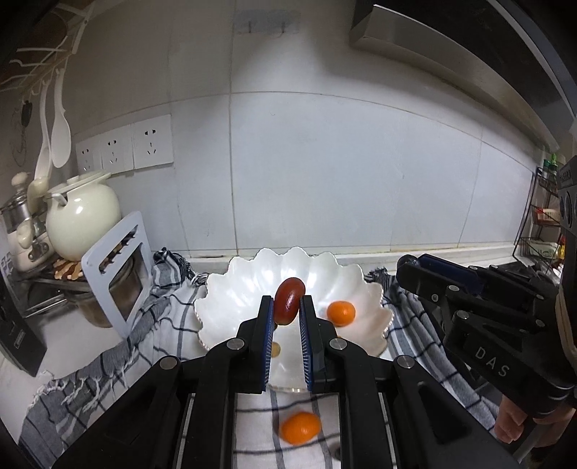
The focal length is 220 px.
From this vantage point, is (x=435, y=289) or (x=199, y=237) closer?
(x=435, y=289)

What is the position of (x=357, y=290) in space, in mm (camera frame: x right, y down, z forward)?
(125, 79, 366)

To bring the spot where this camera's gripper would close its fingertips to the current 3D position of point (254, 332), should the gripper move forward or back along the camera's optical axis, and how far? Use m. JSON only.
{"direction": "back", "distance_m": 0.045}

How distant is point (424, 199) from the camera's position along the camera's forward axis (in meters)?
0.419

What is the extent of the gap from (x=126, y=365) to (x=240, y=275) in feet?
0.832

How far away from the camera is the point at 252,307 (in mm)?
363

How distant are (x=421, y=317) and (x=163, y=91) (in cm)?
57.7

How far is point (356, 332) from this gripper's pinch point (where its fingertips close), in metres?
0.231

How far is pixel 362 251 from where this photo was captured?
1.541 feet

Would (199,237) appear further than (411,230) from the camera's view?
No

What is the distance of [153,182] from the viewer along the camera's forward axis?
352mm

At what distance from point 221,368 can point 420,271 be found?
0.417ft

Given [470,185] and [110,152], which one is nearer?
[110,152]

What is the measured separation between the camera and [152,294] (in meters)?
0.352

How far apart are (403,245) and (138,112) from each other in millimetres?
626

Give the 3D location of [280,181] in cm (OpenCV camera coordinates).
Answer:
(-0.9, -11.2, 38.1)

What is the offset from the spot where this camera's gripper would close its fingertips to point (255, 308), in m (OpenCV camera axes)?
(-0.050, 0.073, 0.232)

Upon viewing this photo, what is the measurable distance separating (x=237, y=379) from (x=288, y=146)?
359mm

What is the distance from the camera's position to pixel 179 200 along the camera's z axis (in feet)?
1.237

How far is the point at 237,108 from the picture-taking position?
31.0 centimetres

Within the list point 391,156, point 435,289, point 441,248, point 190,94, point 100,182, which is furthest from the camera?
point 441,248

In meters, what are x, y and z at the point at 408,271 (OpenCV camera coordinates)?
(0.083, 0.018, 0.133)

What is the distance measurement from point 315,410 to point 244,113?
0.446 m

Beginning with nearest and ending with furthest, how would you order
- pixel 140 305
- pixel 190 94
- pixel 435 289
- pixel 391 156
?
pixel 435 289 < pixel 190 94 < pixel 140 305 < pixel 391 156

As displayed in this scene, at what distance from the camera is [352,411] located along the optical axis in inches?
1.71

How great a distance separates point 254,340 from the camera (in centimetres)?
7.9

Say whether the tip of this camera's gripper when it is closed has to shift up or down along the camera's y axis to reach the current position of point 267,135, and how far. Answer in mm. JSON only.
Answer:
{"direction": "up", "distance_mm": 218}
